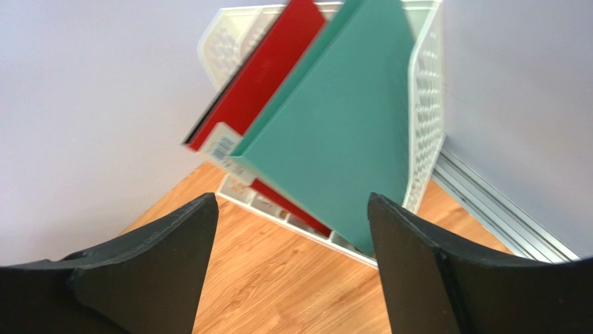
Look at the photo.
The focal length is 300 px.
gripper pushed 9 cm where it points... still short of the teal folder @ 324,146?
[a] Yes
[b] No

[a] Yes

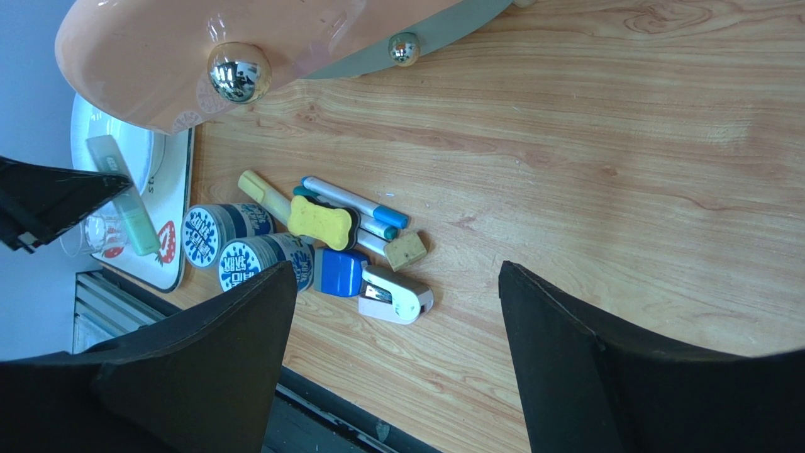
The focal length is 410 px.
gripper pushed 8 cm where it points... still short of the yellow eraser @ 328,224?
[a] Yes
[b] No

[a] Yes

